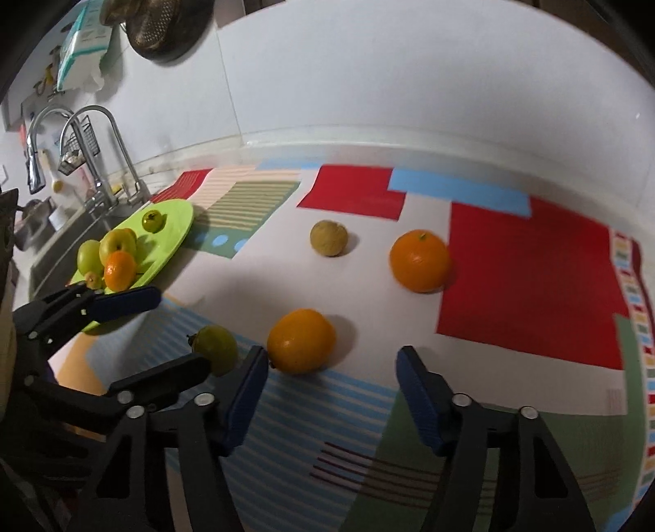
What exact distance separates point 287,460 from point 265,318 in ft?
0.304

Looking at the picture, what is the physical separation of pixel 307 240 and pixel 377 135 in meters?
0.161

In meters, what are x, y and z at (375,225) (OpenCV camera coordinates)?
(0.039, -0.050, 0.218)

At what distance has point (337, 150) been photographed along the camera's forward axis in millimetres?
279

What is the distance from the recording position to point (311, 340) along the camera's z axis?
11.9 centimetres

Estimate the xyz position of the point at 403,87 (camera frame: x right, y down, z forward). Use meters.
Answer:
(0.078, -0.209, 0.204)

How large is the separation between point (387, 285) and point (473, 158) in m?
0.183

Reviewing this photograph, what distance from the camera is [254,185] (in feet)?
0.992

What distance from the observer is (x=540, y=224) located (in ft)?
0.600

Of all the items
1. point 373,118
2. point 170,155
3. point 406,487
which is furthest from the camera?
point 170,155

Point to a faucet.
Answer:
[86,147]

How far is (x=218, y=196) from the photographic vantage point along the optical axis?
1.006 ft

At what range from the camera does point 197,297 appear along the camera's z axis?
0.183 m

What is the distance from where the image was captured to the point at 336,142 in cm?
27.4

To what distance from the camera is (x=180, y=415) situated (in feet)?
0.198

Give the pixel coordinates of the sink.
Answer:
(61, 242)

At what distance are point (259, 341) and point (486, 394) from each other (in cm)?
13.8

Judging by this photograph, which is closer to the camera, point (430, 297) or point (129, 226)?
point (430, 297)
